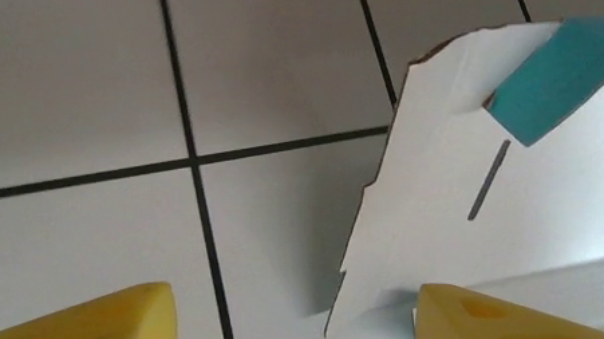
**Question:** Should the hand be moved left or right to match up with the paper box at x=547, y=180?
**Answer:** right

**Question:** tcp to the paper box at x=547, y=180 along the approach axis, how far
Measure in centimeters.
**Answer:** 10.7 centimetres

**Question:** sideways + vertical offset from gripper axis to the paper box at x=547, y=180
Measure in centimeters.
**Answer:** right: 10.1 centimetres, then down: 4.3 centimetres

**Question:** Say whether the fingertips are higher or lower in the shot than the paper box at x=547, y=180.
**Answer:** lower

